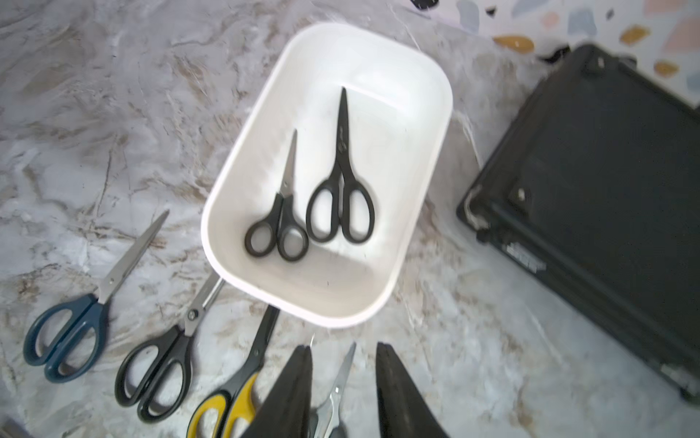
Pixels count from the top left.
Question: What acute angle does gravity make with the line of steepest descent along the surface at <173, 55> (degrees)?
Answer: About 90°

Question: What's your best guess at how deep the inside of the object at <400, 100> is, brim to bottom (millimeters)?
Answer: About 66 mm

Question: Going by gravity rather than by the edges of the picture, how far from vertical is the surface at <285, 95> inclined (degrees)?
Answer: About 5°

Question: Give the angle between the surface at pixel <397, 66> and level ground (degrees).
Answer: About 89°

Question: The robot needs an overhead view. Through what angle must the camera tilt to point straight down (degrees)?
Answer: About 12°

